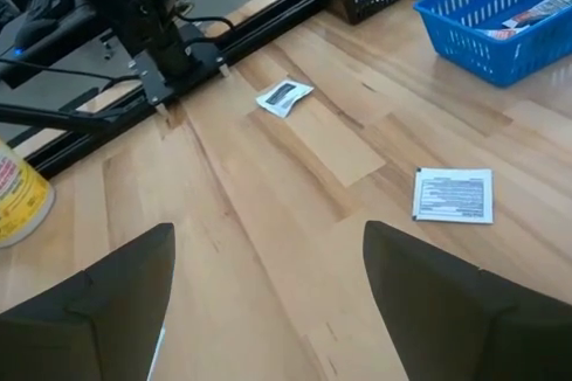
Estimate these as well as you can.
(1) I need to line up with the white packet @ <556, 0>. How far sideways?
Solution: 0.291 meters to the right
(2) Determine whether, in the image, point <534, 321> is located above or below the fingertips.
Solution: below
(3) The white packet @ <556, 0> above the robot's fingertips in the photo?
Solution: yes
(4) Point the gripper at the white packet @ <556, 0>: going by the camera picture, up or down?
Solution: up
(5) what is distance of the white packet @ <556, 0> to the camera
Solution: 0.354 meters
